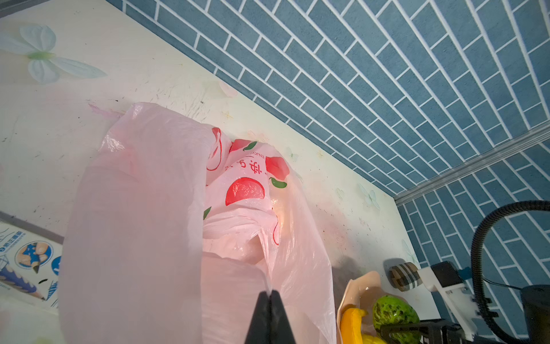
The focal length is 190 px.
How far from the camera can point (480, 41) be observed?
43.4cm

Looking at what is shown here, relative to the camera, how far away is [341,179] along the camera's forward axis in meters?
0.64

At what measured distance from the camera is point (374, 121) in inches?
23.70

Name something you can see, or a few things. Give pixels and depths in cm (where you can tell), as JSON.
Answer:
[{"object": "pale-pink plastic bag", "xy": [134, 223]}, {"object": "green bumpy fruit", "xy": [393, 312], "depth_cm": 31.0}]

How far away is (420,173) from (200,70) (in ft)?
2.78

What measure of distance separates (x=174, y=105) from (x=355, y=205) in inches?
21.77

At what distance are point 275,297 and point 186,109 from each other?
15.50 inches

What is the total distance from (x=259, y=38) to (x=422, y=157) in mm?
674

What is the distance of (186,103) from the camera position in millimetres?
394

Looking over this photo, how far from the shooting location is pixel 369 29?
0.43 m

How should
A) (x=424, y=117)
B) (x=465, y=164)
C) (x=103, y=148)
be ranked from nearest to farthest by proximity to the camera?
(x=103, y=148) → (x=424, y=117) → (x=465, y=164)

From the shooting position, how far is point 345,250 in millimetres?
470

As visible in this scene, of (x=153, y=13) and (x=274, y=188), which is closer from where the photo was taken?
(x=274, y=188)

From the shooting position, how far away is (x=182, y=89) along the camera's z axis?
40.7 cm

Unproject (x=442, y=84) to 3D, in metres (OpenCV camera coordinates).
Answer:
(0.454, -0.247, 0.507)

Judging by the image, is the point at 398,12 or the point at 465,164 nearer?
the point at 398,12

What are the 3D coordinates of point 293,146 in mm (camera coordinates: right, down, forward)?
(69, -100, 557)

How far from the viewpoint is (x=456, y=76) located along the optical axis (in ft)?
1.61
